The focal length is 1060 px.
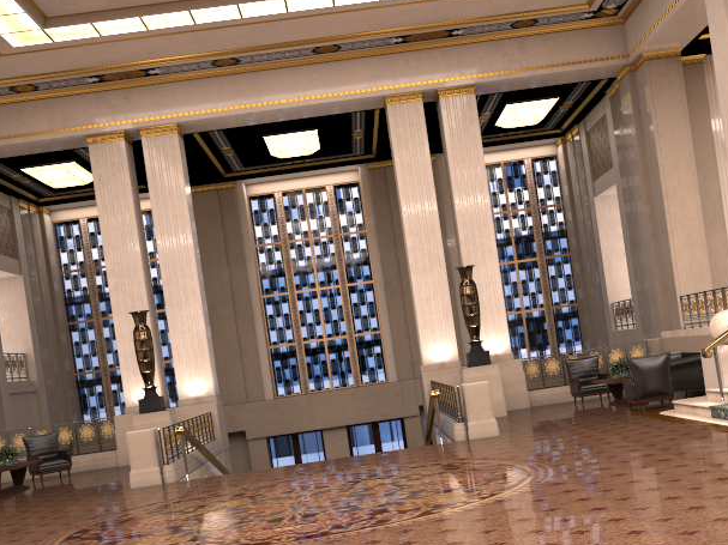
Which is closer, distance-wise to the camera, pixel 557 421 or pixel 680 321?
pixel 557 421

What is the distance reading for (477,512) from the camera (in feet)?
27.5

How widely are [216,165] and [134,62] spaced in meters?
6.13

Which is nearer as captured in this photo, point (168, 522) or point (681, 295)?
point (168, 522)

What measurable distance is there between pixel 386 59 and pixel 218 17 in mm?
3921

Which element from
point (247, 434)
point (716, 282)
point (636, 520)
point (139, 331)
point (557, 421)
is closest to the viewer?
point (636, 520)

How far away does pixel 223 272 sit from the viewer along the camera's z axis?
2723 centimetres

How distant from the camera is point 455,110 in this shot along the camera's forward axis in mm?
20801

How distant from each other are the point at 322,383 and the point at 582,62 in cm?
1119

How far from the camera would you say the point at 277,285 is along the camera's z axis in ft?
91.5

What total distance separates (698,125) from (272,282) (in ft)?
38.8

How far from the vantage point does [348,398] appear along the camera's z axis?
26.7 meters

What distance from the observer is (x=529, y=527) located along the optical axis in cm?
735

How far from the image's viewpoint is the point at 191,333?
67.0 ft

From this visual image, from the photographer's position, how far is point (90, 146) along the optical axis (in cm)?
2072

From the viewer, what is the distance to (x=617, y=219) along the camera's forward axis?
2545 centimetres

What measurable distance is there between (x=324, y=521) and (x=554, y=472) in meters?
2.44

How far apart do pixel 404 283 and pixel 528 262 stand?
3417 mm

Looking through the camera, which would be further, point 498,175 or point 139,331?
point 498,175

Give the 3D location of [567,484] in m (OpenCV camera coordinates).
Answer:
(1.81, 1.88, 9.19)

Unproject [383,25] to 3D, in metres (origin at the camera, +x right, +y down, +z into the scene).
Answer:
(0.36, -4.45, 19.61)

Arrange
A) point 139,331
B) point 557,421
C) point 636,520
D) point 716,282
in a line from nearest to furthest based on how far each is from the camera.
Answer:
point 636,520, point 557,421, point 139,331, point 716,282

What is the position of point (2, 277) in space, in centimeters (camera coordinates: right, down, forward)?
(-844, 13, 2510)
